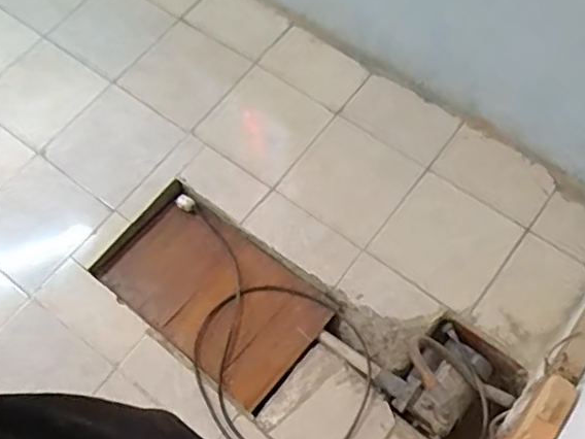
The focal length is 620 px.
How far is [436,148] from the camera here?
1.737 m

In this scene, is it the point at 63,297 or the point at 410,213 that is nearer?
the point at 63,297

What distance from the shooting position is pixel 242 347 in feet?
4.845

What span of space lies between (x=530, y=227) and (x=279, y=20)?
930 millimetres

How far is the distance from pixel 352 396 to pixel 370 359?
0.097 metres

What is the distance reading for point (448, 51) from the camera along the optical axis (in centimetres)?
175.5

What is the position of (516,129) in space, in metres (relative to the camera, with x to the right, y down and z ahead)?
(0.622, -0.250, 1.720)

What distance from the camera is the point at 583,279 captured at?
5.001 ft

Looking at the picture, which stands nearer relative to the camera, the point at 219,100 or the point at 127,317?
the point at 127,317

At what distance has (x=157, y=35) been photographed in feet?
6.087

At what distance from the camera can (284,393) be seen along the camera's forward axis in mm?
1424

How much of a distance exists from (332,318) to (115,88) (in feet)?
2.957

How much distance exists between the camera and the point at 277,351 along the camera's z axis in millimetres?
1470

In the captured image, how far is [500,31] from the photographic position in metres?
1.676

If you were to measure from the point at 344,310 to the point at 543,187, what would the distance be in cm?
64.5

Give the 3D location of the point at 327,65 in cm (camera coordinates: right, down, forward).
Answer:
(10.2, -45.4, 182.5)

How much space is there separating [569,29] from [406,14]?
1.414 feet

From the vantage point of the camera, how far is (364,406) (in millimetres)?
1404

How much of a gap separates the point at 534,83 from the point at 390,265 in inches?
25.25

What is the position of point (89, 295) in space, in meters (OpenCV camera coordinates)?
(-0.492, 0.183, 1.496)

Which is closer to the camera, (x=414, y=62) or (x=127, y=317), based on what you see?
(x=127, y=317)
